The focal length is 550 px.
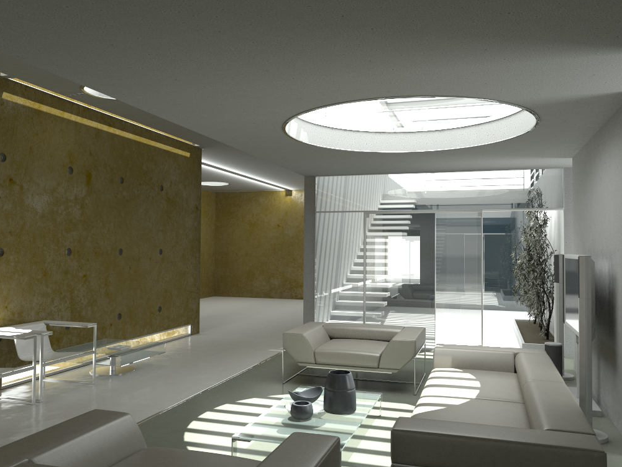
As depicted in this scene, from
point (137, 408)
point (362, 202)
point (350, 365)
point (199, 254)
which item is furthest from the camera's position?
point (199, 254)

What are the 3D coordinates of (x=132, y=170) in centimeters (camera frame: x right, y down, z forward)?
(-258, -91, 797)

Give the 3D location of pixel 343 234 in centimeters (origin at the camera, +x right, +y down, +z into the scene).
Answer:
(53, 1, 882)

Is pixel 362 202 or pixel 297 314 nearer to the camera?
pixel 362 202

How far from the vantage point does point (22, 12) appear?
2.82 meters

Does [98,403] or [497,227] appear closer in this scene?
[98,403]

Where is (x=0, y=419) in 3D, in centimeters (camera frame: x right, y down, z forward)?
(-271, 162, 482)

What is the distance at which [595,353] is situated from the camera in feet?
18.4

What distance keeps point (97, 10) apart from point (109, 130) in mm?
4984

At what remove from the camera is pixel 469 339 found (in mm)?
8152

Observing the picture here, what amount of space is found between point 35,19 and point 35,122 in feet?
12.3

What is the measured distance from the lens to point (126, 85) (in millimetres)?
4064

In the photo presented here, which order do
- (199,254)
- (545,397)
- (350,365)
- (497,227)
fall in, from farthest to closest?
(497,227) → (199,254) → (350,365) → (545,397)

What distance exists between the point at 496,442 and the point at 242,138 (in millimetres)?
4196

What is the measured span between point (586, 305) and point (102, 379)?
5.10m

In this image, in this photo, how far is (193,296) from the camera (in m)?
9.62

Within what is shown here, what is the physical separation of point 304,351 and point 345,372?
1.57 meters

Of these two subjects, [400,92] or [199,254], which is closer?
[400,92]

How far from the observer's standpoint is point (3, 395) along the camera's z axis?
5.60m

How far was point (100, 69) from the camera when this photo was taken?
12.1 ft

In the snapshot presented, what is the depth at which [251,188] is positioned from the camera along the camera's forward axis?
1629 centimetres

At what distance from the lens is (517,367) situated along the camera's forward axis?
4644mm

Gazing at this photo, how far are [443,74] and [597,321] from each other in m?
3.27
